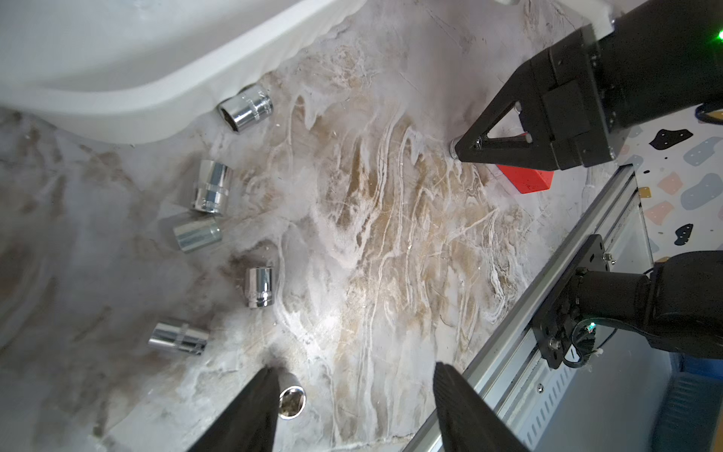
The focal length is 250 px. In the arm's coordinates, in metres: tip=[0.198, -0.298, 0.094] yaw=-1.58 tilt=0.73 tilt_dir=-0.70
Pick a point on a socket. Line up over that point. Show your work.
Socket: at (291, 396)
Spot straight below the gripper: (295, 326)
Gap right in the image ~ -0.009 m
Gap up in the image ~ -0.027 m
Image right, in the arm's axes = (cos(yaw), sin(yaw)) = (cos(-1.58), sin(-1.58)) = (-0.009, -1.000)
Image up, in the arm's axes = (-sin(yaw), cos(yaw)) = (1.000, -0.009)
Move = gap right * image right + gap up * image up = -0.009 * (-0.009, -1.000) + (-0.027) * (1.000, -0.009) = (-0.027, 0.009) m
Target = tip + move = (0.198, -0.298) + (-0.027, 0.009) = (0.171, -0.289) m
Length of the move = sqrt((-0.027)**2 + 0.009**2) = 0.028 m
Lined up already (within 0.02 m)? 0.028 >= 0.02, so no
